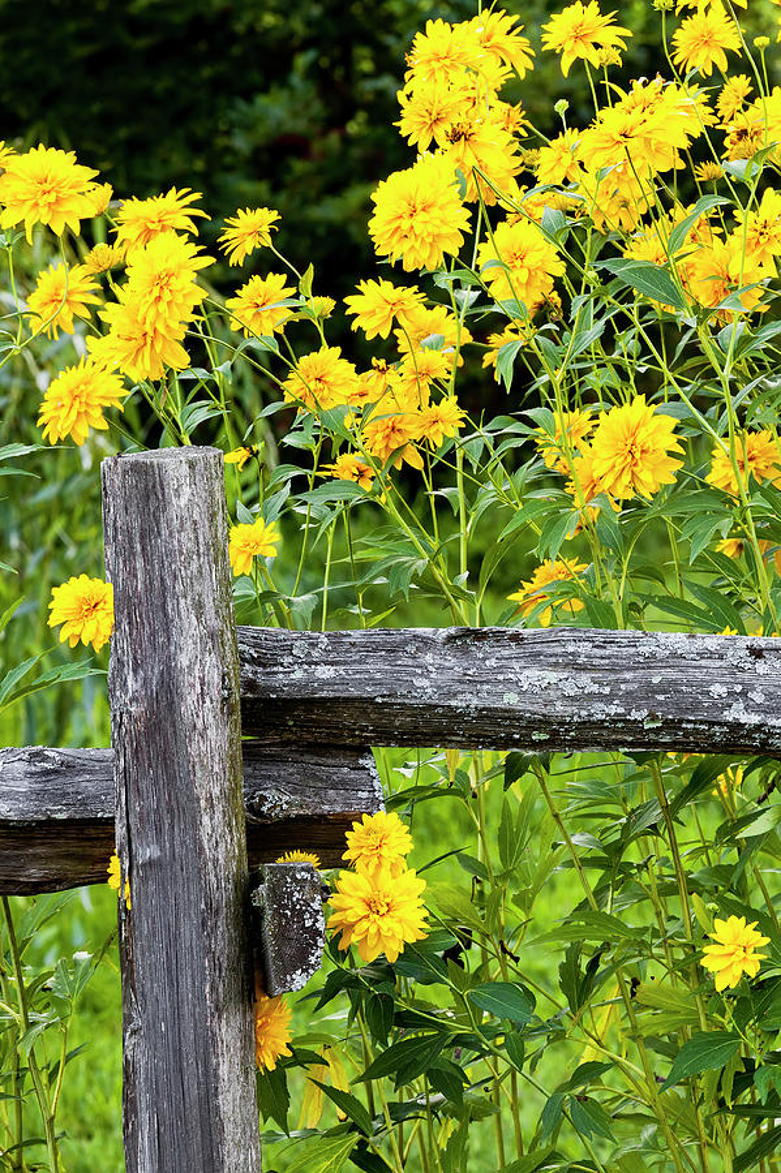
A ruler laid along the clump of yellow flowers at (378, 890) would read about 0.1 m.
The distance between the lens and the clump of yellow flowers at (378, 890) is 1.7 m.
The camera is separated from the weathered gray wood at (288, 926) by 1.7 m.
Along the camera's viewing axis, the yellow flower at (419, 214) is 1.8 m out.
